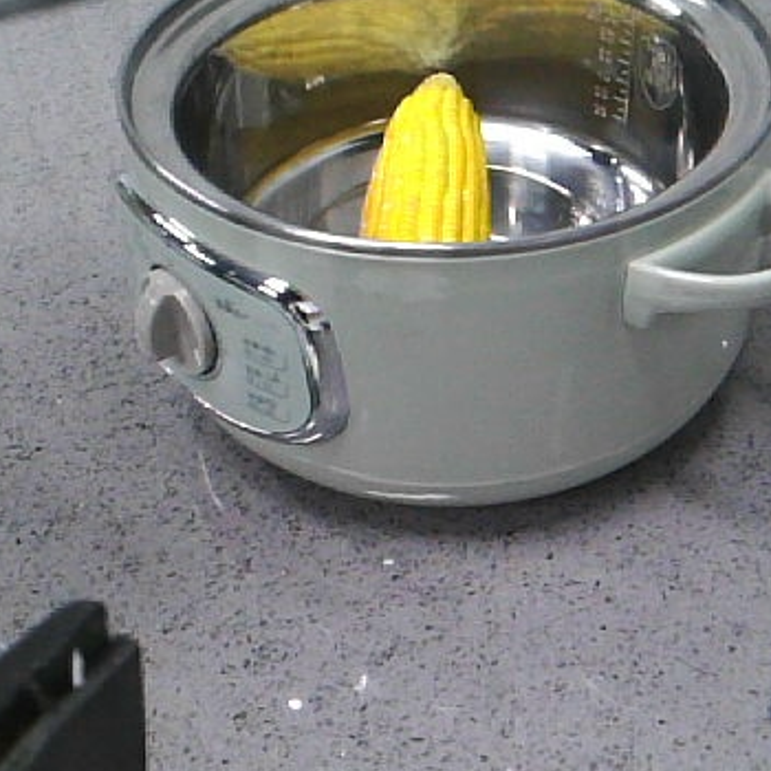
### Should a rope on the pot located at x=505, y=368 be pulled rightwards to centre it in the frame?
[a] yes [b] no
b

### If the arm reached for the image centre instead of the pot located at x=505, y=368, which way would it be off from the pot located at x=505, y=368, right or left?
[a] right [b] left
b

